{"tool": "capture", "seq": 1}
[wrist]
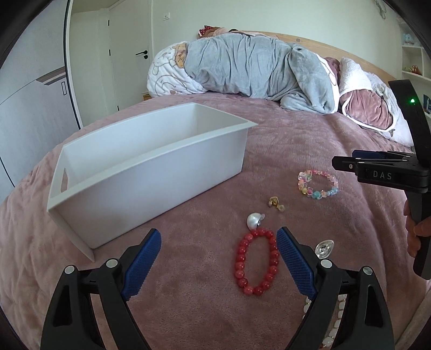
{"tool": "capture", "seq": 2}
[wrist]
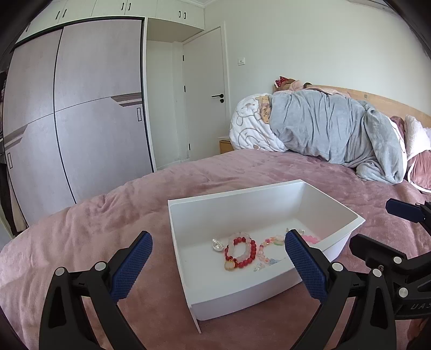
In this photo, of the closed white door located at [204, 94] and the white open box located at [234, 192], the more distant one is the closed white door.
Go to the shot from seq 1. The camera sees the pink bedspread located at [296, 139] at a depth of 14.6in.
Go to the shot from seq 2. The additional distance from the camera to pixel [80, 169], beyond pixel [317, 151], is 13.4in.
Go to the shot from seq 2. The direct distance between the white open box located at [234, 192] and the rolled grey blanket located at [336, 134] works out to 30.1in.
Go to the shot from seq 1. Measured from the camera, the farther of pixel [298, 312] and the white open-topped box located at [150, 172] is the white open-topped box located at [150, 172].
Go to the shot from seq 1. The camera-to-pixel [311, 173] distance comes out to 10.3in.
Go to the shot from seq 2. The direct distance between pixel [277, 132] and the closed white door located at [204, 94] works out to 62.1in.
